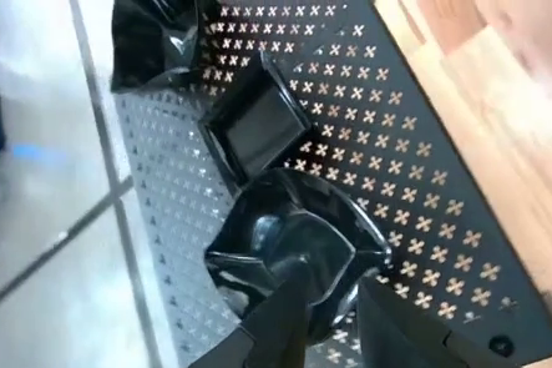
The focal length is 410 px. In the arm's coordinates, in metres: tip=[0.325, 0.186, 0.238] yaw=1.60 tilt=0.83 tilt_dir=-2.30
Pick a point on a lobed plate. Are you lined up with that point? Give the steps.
Lobed plate: at (285, 243)
Going straight down, the gripper lands at: (450, 301)
Error right in the picture ≈ -0.070 m
Error up in the picture ≈ 0.028 m
Picture right, in the arm's axes = (cos(yaw), sin(yaw)) = (cos(1.60), sin(1.60)) = (-0.029, 1.000)
Picture up, in the arm's axes = (-sin(yaw), cos(yaw)) = (-1.000, -0.029)
Move = error right × picture right + error up × picture up = -0.070 × (-0.029, 1.000) + 0.028 × (-1.000, -0.029) = (-0.026, -0.071) m
Target = tip + move = (0.325, 0.186) + (-0.026, -0.071) = (0.299, 0.115) m
Length of the move = √((-0.026)² + (-0.071)²) = 0.076 m
Lined up (within 0.02 m)? 0.076 ≥ 0.02, so no
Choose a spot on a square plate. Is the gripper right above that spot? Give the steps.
Square plate: at (258, 122)
Going straight down, the gripper lands at: (450, 301)
Error right in the picture ≈ -0.098 m
Error up in the picture ≈ 0.104 m
Picture right, in the arm's axes = (cos(yaw), sin(yaw)) = (cos(1.60), sin(1.60)) = (-0.029, 1.000)
Picture up, in the arm's axes = (-sin(yaw), cos(yaw)) = (-1.000, -0.029)
Move = error right × picture right + error up × picture up = -0.098 × (-0.029, 1.000) + 0.104 × (-1.000, -0.029) = (-0.101, -0.101) m
Target = tip + move = (0.325, 0.186) + (-0.101, -0.101) = (0.224, 0.085) m
Length of the move = √((-0.101)² + (-0.101)²) = 0.143 m
Lined up (within 0.02 m)? 0.143 ≥ 0.02, so no
